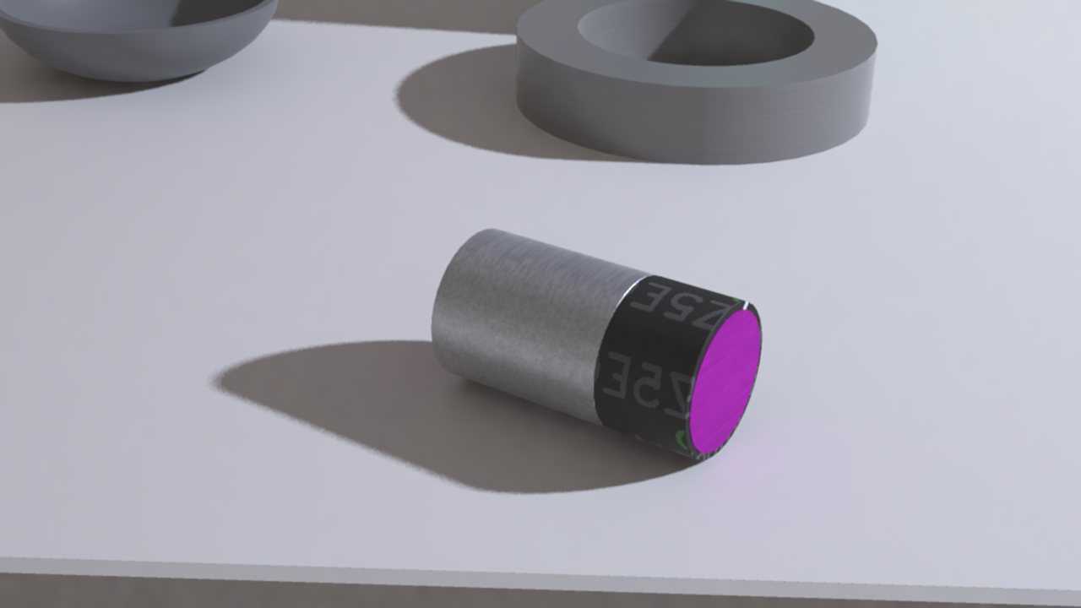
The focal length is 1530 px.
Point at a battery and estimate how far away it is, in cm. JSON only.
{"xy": [599, 340], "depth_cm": 30.0}
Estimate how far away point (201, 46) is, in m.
0.490
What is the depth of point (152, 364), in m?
0.340
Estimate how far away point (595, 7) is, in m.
0.514
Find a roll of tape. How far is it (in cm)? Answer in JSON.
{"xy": [696, 98], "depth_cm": 44.4}
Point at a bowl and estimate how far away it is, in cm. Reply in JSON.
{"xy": [133, 46], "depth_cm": 47.9}
